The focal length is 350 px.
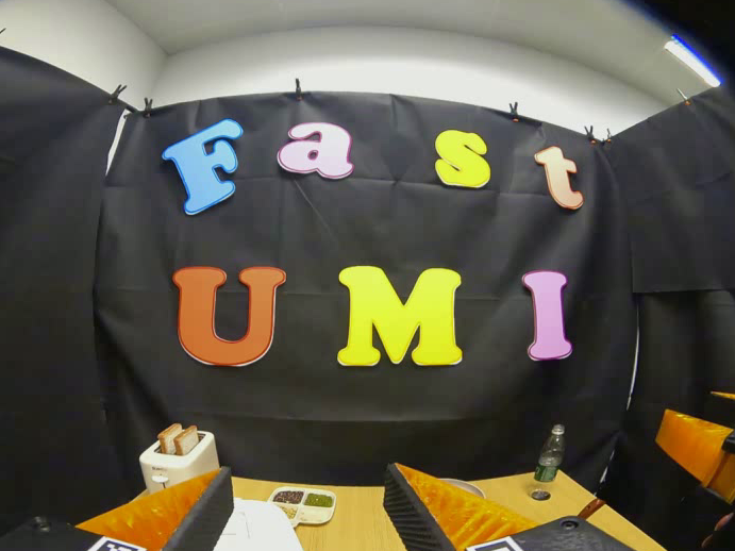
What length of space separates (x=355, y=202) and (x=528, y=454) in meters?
0.992

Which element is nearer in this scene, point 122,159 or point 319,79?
point 122,159

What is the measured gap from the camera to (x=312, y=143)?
3.146 ft

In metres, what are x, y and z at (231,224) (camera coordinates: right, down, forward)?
(-0.377, -0.172, 0.897)

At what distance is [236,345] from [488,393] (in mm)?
707

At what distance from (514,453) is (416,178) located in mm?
964

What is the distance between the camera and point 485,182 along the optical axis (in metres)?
0.969

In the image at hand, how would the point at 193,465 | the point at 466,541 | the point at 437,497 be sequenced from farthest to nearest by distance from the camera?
the point at 193,465
the point at 437,497
the point at 466,541

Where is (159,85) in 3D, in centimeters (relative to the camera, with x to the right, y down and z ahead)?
(-78.7, -94.1, 99.1)

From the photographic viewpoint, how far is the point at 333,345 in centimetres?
85.9

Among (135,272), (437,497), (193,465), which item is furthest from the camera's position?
(135,272)

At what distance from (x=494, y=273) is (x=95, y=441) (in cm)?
126.2

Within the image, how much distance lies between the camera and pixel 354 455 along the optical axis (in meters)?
0.791

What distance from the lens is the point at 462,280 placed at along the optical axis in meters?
0.917

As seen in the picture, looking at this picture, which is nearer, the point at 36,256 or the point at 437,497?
the point at 437,497

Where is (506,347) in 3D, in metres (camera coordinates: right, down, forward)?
(0.393, 0.210, 0.869)

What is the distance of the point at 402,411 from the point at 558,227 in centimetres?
75.9

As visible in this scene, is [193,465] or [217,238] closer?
[193,465]

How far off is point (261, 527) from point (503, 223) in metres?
0.992

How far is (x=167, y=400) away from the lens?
2.473ft

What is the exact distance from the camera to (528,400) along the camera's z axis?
0.840 metres

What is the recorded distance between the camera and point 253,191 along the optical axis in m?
0.918

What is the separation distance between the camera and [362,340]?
86.7 cm
